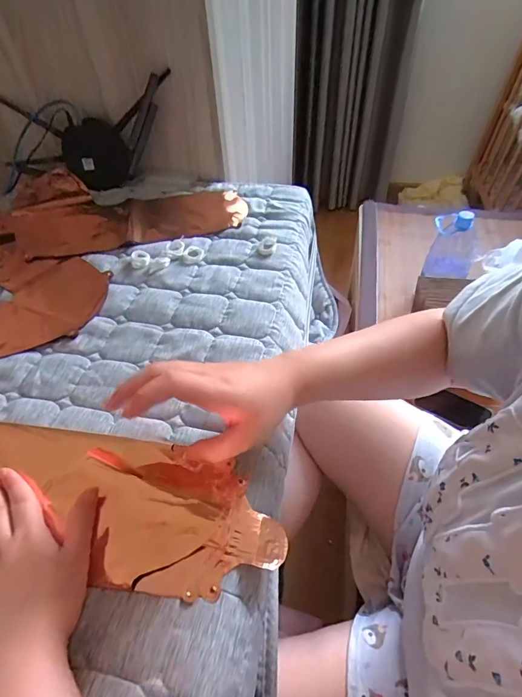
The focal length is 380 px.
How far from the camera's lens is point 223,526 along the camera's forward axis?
0.324 meters

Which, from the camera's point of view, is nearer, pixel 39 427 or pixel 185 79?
pixel 39 427

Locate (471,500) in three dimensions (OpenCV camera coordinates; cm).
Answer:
(15.0, 10.8, 27.3)

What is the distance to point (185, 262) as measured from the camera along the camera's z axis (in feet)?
1.833

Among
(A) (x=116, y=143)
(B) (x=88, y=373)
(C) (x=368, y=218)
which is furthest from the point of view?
(C) (x=368, y=218)

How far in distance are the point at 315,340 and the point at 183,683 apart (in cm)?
59.6

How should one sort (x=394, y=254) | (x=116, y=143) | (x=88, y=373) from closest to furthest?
(x=88, y=373)
(x=116, y=143)
(x=394, y=254)

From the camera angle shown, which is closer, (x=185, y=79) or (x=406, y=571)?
(x=406, y=571)

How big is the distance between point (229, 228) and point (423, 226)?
85.6 centimetres

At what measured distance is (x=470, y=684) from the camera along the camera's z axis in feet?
0.737

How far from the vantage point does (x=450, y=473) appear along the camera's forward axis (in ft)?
0.985

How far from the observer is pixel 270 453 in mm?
394

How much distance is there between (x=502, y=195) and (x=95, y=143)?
5.454 feet

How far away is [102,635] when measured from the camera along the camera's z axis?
28.6 centimetres

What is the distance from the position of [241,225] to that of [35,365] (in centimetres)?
35.5

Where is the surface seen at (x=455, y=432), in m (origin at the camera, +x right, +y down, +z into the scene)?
(0.286, 0.124, 0.567)

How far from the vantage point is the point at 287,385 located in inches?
13.52

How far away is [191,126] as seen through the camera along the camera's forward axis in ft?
2.080

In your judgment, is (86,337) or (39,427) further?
(86,337)

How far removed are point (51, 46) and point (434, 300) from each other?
2.617 feet

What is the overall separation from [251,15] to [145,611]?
92.1cm

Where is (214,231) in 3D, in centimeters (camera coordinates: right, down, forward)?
(-7.6, -19.0, 62.2)

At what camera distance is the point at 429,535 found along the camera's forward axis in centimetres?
30.9
